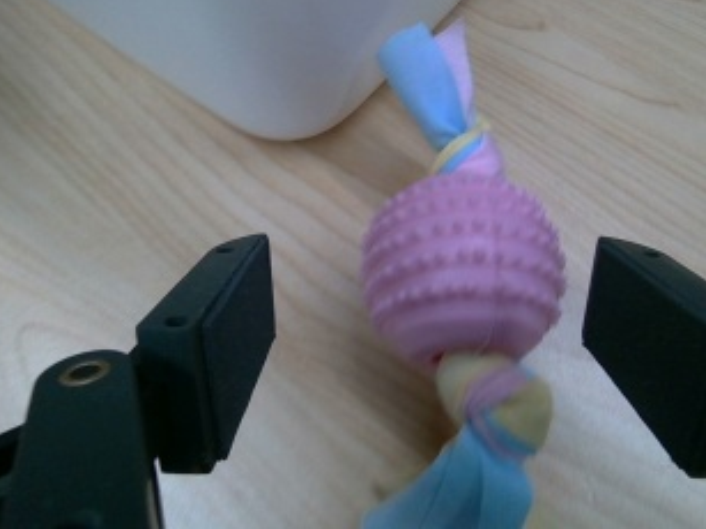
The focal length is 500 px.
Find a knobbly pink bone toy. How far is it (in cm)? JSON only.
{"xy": [465, 258], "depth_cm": 11.6}
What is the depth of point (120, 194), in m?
0.18
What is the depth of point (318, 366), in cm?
16.2
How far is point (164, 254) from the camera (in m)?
0.17
